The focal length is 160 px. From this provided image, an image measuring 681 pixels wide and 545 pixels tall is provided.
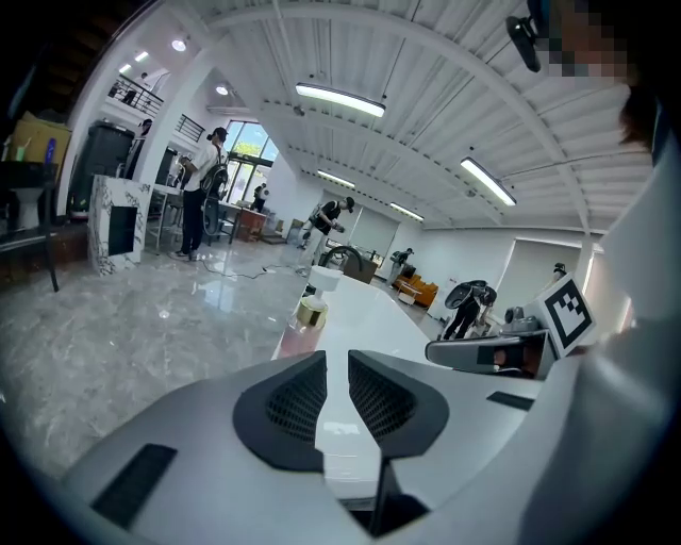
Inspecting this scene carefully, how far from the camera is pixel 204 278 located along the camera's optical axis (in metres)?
1.44

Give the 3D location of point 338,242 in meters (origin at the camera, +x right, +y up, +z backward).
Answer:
(0.026, 0.911, -4.812)

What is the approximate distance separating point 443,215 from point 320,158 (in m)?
3.98

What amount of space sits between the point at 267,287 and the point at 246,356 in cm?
114.2

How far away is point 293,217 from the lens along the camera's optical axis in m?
4.72

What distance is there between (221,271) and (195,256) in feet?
1.75

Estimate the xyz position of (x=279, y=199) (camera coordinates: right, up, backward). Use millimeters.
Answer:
(-1836, 2274, -4607)

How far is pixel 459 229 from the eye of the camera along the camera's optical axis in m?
4.09

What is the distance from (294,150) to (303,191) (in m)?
1.23

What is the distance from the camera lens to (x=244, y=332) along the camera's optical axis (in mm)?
1076

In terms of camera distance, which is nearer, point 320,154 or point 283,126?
point 283,126

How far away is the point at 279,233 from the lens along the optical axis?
192.16 inches

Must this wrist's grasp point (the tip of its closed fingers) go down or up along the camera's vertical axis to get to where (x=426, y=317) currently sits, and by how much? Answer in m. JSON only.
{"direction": "down", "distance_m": 1.076}

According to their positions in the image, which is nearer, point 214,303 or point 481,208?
point 214,303

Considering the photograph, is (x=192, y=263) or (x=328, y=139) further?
(x=328, y=139)

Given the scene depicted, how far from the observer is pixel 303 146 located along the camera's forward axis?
3.52 metres

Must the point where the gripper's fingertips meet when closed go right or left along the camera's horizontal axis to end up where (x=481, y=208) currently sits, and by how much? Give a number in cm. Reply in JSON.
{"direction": "right", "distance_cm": 287.7}

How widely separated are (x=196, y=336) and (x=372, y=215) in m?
4.73

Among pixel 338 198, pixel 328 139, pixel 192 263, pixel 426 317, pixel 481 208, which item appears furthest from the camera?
pixel 338 198

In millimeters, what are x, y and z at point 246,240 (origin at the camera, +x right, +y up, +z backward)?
(-2296, 805, -3663)

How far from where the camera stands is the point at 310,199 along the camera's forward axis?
4577mm

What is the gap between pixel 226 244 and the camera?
2.77 m

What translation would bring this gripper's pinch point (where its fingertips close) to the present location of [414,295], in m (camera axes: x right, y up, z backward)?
(2.176, -0.615, -4.194)

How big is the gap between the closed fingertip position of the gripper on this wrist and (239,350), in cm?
113.4

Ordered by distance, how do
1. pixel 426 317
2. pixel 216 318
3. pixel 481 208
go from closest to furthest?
pixel 216 318
pixel 481 208
pixel 426 317

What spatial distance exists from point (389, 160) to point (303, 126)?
194.9 centimetres

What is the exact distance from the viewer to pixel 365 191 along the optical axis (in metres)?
4.35
